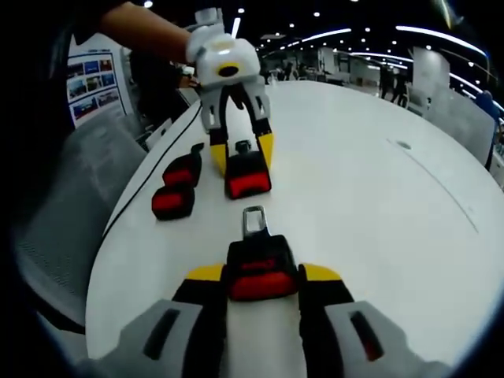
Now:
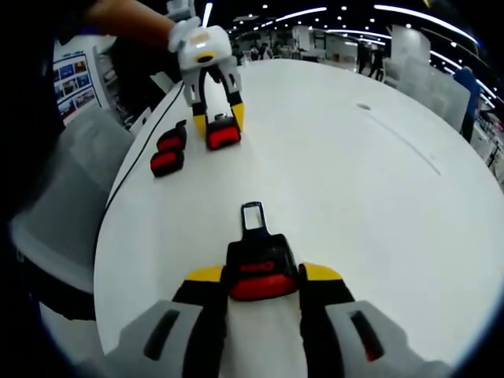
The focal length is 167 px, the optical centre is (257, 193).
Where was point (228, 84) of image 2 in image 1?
[255, 109]
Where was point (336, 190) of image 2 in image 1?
[381, 272]
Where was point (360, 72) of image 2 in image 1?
[383, 97]
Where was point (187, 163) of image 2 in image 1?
[197, 206]
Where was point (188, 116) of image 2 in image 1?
[206, 141]
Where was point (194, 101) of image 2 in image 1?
[212, 126]
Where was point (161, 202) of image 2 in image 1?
[162, 257]
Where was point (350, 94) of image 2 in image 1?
[385, 128]
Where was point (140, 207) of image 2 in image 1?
[137, 254]
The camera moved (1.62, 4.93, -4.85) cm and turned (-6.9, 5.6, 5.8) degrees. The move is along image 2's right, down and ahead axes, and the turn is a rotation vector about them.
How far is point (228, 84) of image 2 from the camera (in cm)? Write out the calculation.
In image 1: (255, 109)
Lens distortion: too large to triangulate
Depth ~ 22.3 cm
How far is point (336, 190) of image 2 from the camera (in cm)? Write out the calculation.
In image 1: (381, 272)
Lens distortion: too large to triangulate
Depth ~ 17.1 cm
